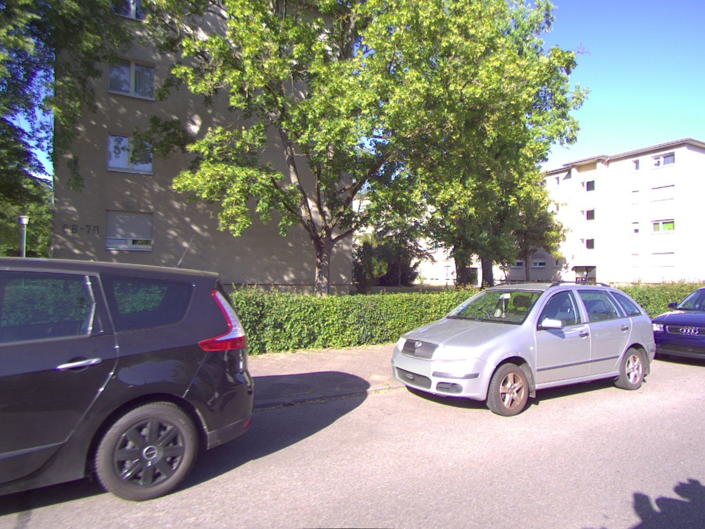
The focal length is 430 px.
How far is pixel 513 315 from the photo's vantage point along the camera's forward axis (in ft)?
17.0

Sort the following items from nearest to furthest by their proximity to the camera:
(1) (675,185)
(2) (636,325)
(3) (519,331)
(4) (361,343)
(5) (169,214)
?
(3) (519,331) < (2) (636,325) < (4) (361,343) < (5) (169,214) < (1) (675,185)

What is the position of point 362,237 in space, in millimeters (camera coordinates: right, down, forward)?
(1080, -2868, 48257)

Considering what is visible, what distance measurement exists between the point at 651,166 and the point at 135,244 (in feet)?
129

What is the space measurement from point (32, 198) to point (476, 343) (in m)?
10.9

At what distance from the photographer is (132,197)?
638 inches

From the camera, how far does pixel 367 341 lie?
9.32 meters

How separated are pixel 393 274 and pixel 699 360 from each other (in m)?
37.7

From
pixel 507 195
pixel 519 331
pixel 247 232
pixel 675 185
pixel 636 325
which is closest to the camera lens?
pixel 519 331

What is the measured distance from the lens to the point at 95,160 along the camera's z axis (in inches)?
615

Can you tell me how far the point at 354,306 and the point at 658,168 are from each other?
3833 centimetres

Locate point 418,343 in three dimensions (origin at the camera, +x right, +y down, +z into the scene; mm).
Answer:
(782, 888, 5105)

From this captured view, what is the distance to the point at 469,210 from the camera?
10591 mm

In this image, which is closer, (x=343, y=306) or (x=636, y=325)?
(x=636, y=325)

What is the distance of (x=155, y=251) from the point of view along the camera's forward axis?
1654 cm

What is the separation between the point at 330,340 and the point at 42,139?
838cm

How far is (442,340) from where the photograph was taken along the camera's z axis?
16.2ft

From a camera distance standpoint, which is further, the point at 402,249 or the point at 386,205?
the point at 402,249

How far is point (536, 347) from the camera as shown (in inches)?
199

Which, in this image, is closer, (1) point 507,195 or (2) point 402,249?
(1) point 507,195

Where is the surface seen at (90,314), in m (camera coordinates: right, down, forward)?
(-1.76, 0.33, 2.91)

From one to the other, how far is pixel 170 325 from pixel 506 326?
363 cm

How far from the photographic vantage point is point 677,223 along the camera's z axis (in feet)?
115
